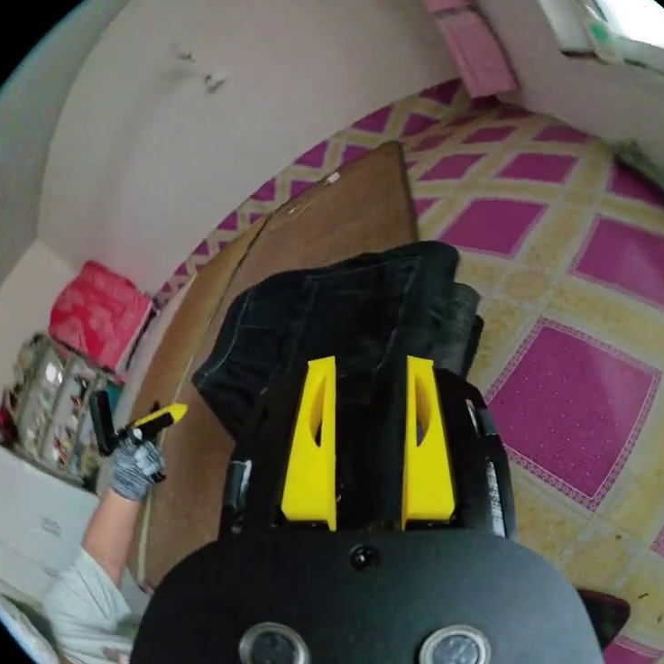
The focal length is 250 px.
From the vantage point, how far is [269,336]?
0.528 m

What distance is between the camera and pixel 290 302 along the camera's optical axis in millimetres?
536

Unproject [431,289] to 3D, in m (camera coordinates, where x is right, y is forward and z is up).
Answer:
(0.140, 0.342, 0.063)

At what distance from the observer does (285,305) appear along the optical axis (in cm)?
54.0

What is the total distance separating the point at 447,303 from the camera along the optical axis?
33.0 centimetres

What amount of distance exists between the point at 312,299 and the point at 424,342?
0.859 ft

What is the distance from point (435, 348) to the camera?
0.980ft

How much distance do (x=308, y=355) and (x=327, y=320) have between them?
0.071 meters

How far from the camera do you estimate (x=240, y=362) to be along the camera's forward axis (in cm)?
53.5

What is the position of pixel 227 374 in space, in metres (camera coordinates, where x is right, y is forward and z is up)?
(-0.228, 0.528, -0.089)

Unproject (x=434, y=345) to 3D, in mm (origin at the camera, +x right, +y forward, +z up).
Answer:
(128, 301, -15)

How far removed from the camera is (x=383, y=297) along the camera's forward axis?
388mm

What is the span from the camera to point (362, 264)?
46.5 centimetres

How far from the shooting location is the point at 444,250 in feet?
1.234
